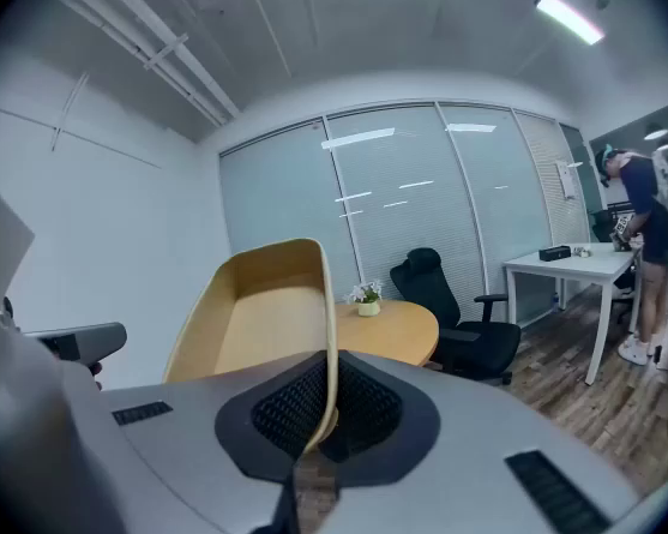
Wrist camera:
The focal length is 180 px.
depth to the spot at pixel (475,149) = 991 mm
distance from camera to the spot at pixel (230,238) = 1204 mm
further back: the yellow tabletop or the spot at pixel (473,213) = The spot at pixel (473,213)
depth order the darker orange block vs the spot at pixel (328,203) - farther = No darker orange block visible
